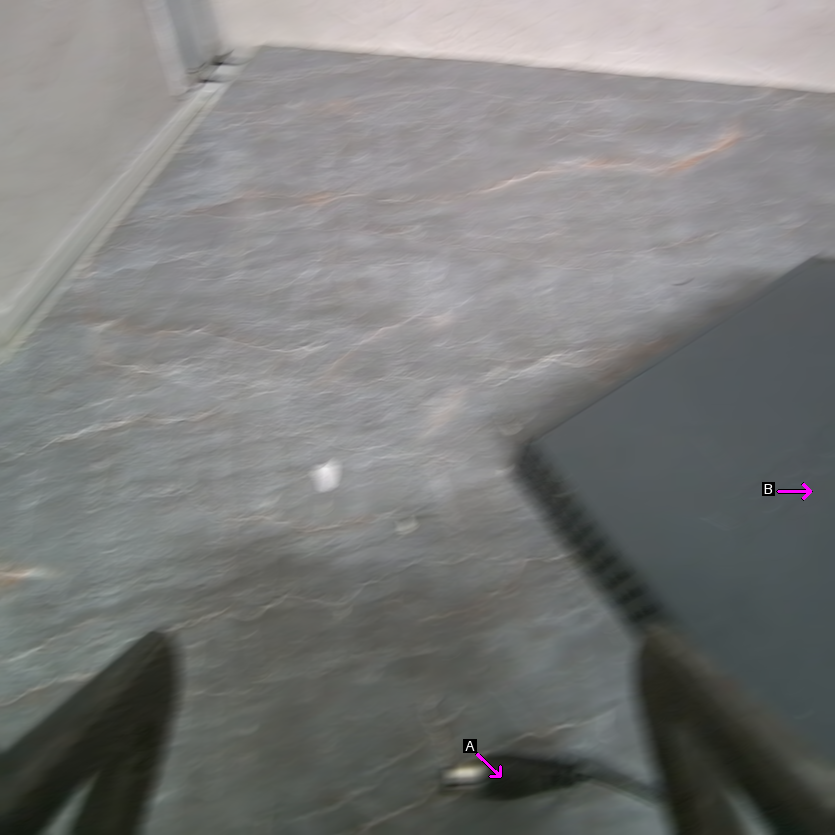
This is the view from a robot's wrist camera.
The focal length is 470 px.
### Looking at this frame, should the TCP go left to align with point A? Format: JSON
{"value": false}

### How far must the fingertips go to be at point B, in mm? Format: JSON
{"value_mm": 131}

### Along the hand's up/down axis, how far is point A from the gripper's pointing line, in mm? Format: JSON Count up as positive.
{"up_mm": -48}

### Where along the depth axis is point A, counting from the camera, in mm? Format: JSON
{"value_mm": 120}

